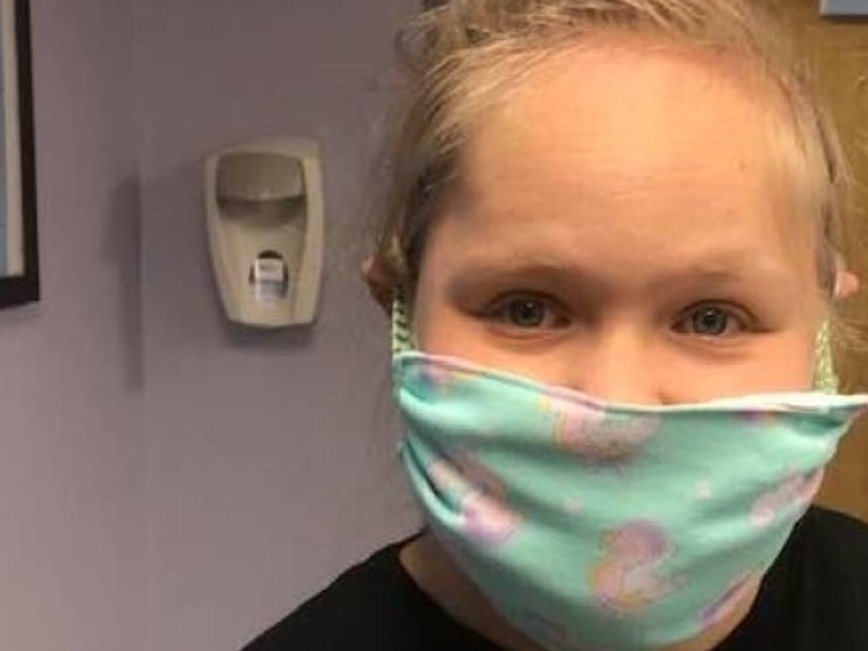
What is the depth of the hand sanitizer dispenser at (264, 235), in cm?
221.3
